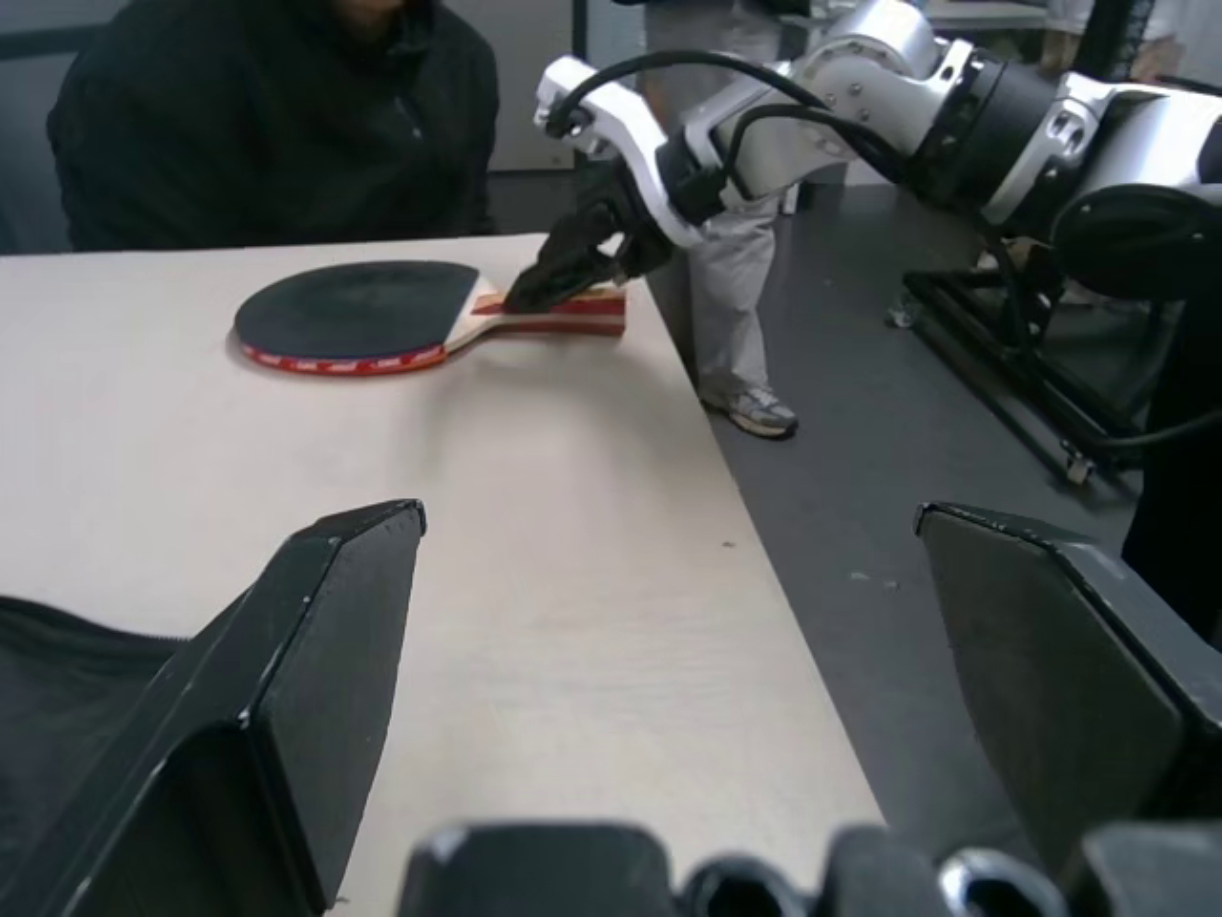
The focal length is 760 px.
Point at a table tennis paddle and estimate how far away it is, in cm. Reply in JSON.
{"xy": [384, 316], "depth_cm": 48.3}
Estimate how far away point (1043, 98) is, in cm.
30.1
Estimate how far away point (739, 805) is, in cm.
22.1
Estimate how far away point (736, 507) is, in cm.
33.6
